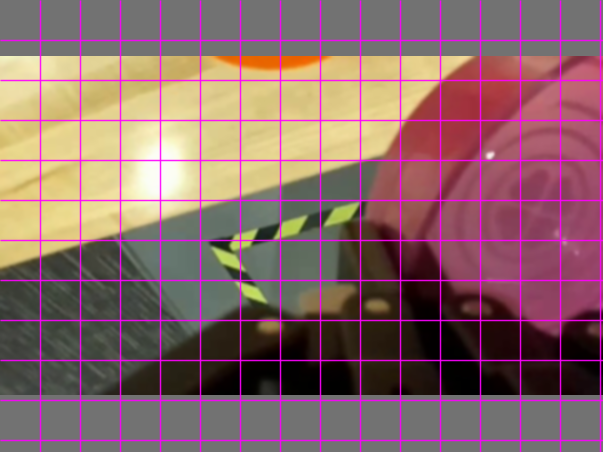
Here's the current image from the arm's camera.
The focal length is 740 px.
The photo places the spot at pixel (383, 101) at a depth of 44cm.
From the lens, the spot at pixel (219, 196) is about 50cm away.
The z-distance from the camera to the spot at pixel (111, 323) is 222cm.
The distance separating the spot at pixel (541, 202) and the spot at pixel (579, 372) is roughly 11cm.
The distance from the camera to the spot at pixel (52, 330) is 227cm.
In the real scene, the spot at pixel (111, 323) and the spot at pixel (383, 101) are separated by 193cm, point to point.
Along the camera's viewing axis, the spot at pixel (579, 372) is 10cm out.
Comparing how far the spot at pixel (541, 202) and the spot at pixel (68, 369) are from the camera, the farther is the spot at pixel (68, 369).
